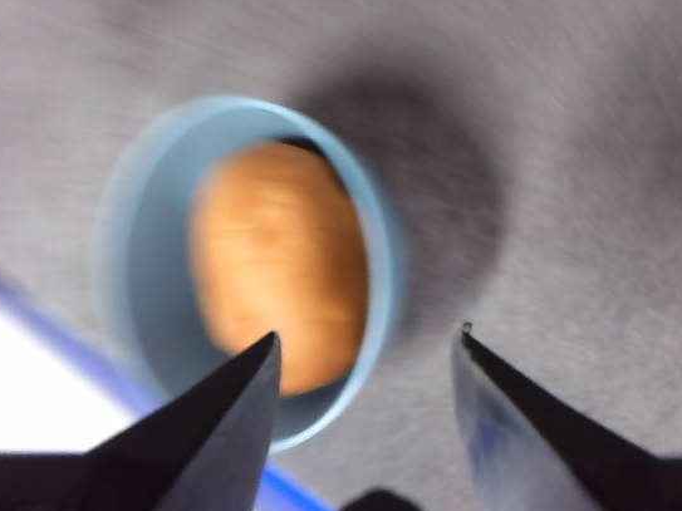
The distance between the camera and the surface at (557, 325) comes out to 19.3 cm.
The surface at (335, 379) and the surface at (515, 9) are 14.2 cm apart.
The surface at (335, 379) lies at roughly 19.5 cm from the camera.
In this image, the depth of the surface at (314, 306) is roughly 18.3 cm.
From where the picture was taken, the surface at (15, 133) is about 34.0 cm away.
